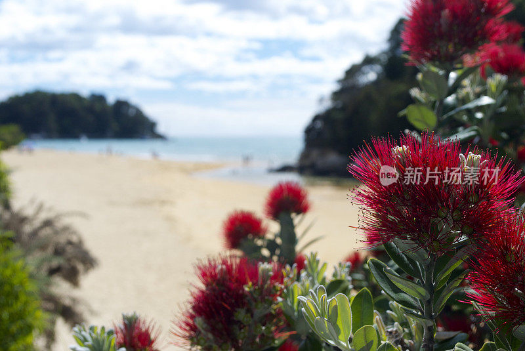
(1) For this image, determine the depth of the green leaf located at column 390, row 285. Roughly is fine. Don't use digits.
Solution: forty-three centimetres
